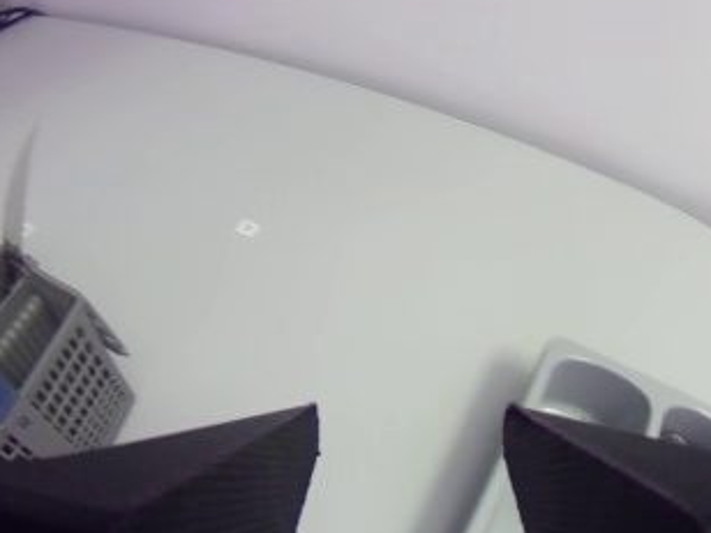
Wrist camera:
point (x=393, y=400)/point (x=54, y=114) closer to camera: Point (x=393, y=400)
point (x=455, y=271) camera range: 436 mm
point (x=365, y=70)–point (x=647, y=347) distance: 456 mm
